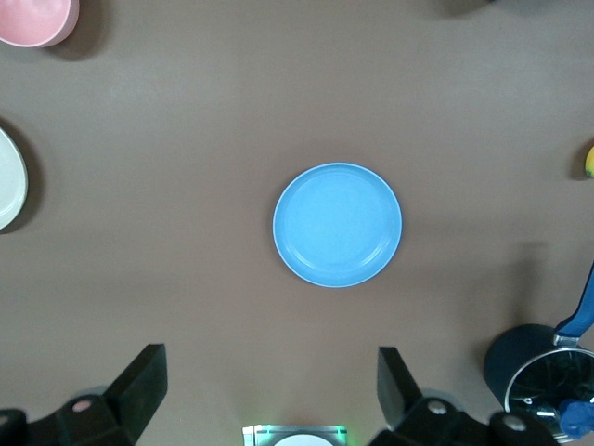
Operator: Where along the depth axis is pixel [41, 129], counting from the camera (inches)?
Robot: 21.6 in
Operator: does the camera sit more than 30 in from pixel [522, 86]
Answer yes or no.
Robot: no
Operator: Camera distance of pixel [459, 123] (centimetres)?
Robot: 54.2 cm
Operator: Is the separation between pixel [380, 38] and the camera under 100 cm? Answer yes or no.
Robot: yes
